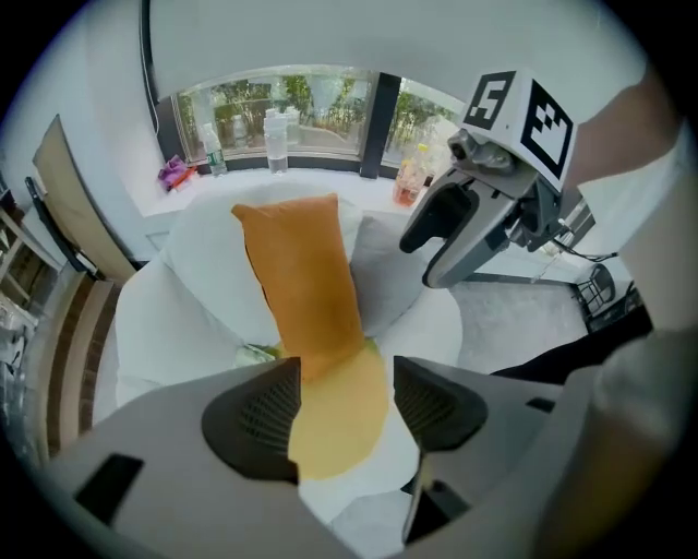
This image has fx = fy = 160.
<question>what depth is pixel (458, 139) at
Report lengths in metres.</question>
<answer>0.101</answer>
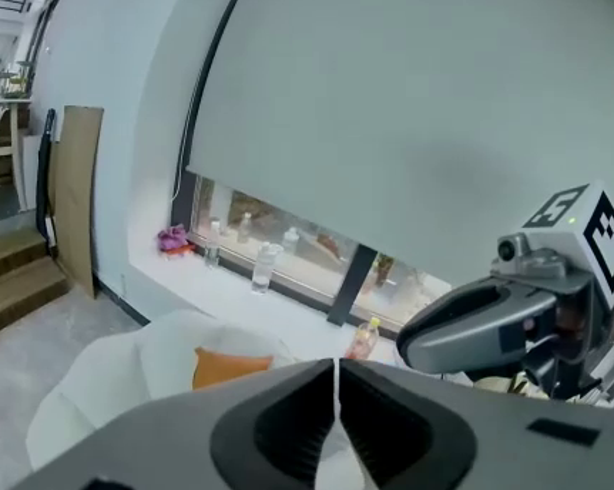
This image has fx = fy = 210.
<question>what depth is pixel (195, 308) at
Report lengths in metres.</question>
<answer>0.786</answer>
